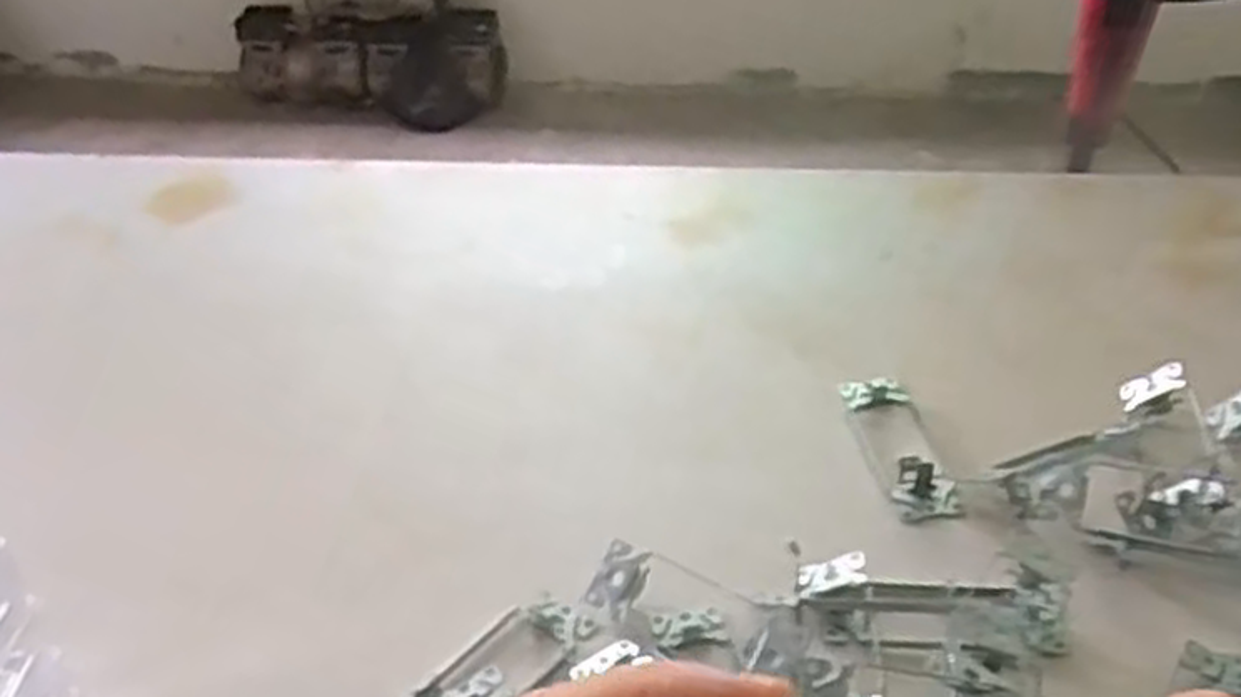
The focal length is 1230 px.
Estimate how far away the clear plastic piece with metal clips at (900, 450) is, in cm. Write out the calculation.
Opposite edges: (862, 380), (935, 518)
Real size ≈ 8.2 cm
Size in pixels = sqrt((935 - 862)^2 + (518 - 380)^2) = 156 px
Distance = focal length * real size / size in pixels = 1230 * 8.2 / 156 = 64.7 cm
